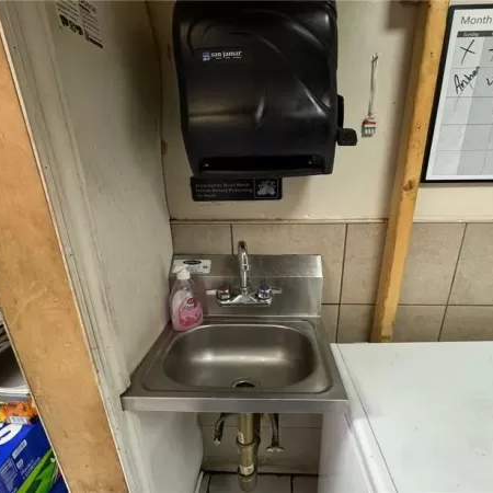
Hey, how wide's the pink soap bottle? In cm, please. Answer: It measures about 6.9 centimetres.
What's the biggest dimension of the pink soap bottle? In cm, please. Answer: Around 14.3 centimetres, longest side.
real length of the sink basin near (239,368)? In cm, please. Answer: 46.9 centimetres end to end.
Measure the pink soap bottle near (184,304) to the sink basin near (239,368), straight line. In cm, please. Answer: About 20.9 centimetres.
